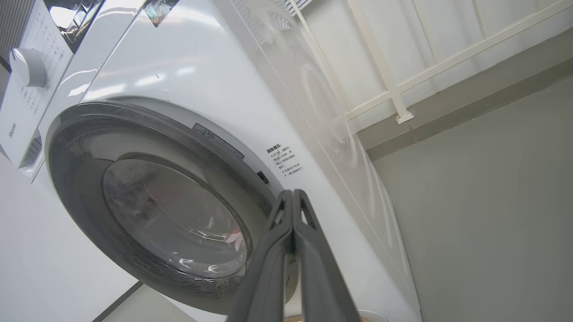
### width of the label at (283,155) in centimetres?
3.0 centimetres

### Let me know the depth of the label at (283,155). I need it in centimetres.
27.9 centimetres

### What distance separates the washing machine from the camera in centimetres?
26.6 centimetres

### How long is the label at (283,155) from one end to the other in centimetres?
4.5 centimetres

